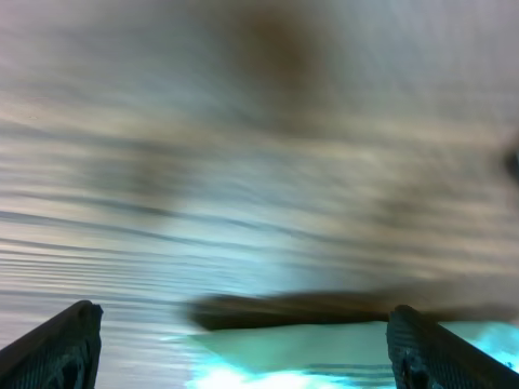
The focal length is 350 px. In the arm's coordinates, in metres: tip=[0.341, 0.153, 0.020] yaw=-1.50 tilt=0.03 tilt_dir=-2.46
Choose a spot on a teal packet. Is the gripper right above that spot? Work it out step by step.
Teal packet: at (307, 356)
Going straight down, the gripper lands at: (251, 258)
Offset right in the image ≈ 0.020 m
Offset up in the image ≈ -0.033 m
Image right, in the arm's axes = (cos(yaw), sin(yaw)) = (cos(-1.50), sin(-1.50)) = (0.071, -0.997)
Image up, in the arm's axes = (-sin(yaw), cos(yaw)) = (0.997, 0.071)
Move = offset right × image right + offset up × image up = 0.020 × (0.071, -0.997) + (-0.033) × (0.997, 0.071) = (-0.031, -0.022) m
Target = tip + move = (0.341, 0.153) + (-0.031, -0.022) = (0.310, 0.131) m
Length of the move = √((-0.031)² + (-0.022)²) = 0.038 m
Lined up (within 0.02 m)? 0.038 ≥ 0.02, so no
